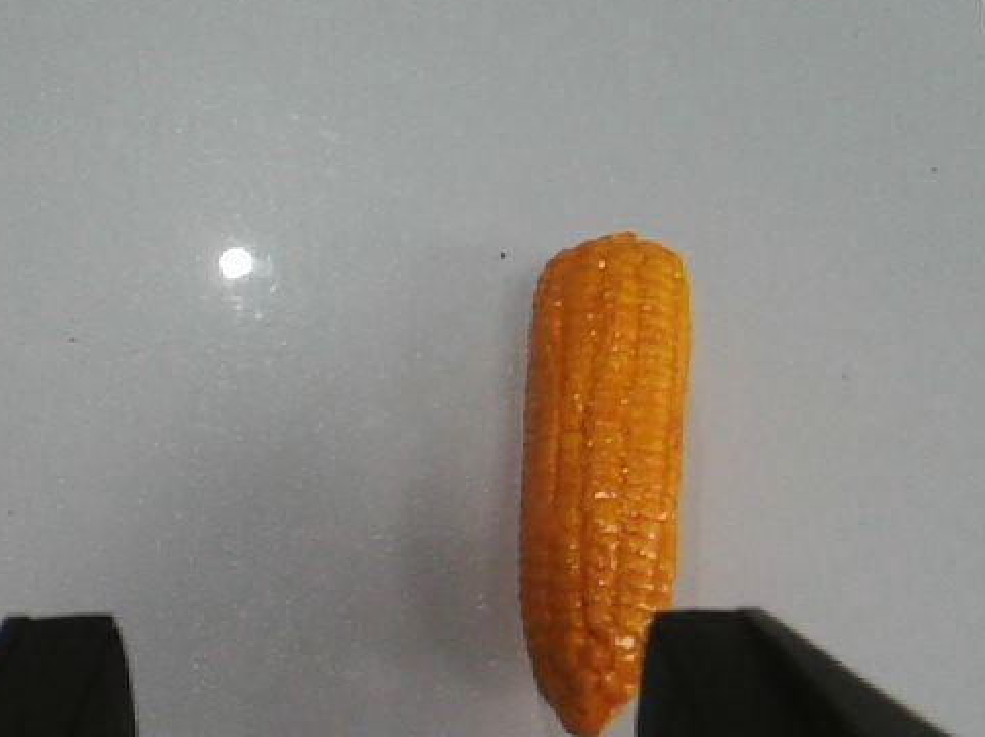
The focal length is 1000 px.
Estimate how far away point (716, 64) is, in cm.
35.1
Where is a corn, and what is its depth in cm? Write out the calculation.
Location: (610, 325)
Edges: (585, 736), (616, 234)
Size in pixels = sqrt((616 - 585)^2 + (736 - 234)^2) = 503 px
Physical size ≈ 13.4 cm
Distance from the camera = focal length * physical size / size in pixels = 1000 * 13.4 / 503 = 26.6 cm
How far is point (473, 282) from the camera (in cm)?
32.3
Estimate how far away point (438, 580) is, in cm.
28.7
